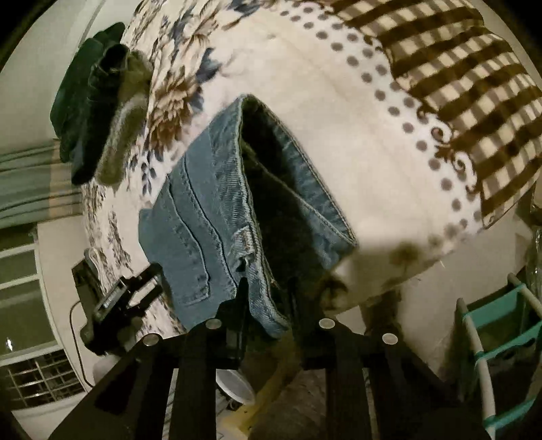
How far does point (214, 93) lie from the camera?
0.229 meters

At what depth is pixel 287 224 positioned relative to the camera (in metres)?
0.190

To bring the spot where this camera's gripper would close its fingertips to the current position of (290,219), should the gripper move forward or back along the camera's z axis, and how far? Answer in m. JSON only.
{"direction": "forward", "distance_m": 0.060}

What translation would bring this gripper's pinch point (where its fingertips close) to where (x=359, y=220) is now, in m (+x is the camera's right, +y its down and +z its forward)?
(0.089, -0.044, 0.062)

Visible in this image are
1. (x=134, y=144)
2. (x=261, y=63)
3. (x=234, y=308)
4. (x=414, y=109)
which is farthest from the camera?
(x=134, y=144)

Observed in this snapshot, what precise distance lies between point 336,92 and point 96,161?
56.5 cm

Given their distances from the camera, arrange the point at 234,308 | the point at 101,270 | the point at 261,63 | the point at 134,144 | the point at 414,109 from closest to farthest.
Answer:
the point at 234,308 → the point at 414,109 → the point at 261,63 → the point at 134,144 → the point at 101,270

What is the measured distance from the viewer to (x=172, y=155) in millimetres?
301

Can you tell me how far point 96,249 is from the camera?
0.879 meters

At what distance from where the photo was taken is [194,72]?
0.243 meters

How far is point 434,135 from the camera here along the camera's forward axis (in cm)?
13.2

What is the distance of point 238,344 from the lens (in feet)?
0.220

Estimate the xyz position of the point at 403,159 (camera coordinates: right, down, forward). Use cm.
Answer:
(12.6, -6.4, 15.6)

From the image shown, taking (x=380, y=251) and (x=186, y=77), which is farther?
(x=186, y=77)

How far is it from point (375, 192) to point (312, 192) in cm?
6.2

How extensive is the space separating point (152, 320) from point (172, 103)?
64.4 cm

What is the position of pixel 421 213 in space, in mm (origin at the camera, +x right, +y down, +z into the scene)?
(144, -14, 156)

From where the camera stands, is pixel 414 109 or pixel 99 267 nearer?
pixel 414 109

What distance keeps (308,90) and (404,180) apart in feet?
0.430

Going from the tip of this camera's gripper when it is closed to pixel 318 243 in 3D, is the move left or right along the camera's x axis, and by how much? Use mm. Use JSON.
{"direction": "right", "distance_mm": 46}

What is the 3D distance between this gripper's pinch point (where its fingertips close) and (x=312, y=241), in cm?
7.8

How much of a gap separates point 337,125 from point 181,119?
0.238 meters

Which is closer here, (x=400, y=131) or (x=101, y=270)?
(x=400, y=131)

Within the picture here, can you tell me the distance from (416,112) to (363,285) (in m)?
0.188

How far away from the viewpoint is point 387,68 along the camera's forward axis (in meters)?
0.135

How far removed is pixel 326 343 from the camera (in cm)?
6.5

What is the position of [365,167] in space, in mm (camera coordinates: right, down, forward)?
(92, -59, 177)
